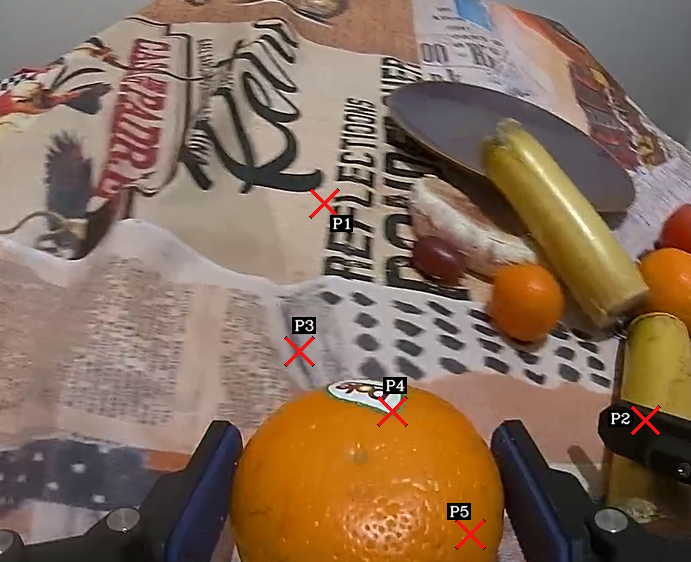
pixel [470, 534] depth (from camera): 8.0 cm
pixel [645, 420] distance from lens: 11.7 cm
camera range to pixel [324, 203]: 24.5 cm
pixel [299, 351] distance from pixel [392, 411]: 8.6 cm
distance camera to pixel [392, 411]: 9.7 cm
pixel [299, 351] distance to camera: 17.8 cm
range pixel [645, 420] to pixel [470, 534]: 7.9 cm
